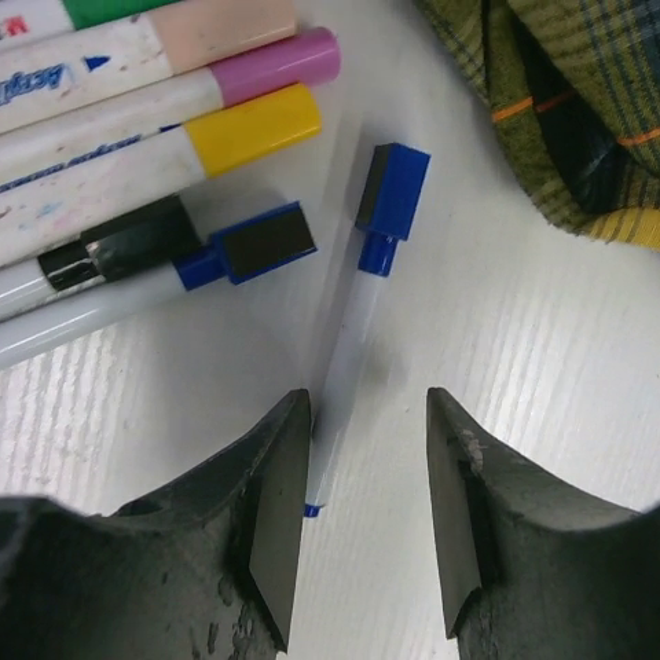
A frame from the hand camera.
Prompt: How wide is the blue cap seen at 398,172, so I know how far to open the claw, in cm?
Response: The blue cap seen at 398,172 is roughly 1.4 cm across.

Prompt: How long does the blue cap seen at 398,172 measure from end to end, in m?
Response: From one end to the other, the blue cap seen at 398,172 is roughly 0.033 m.

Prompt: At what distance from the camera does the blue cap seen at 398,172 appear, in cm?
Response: The camera sees the blue cap seen at 398,172 at a depth of 13.4 cm.

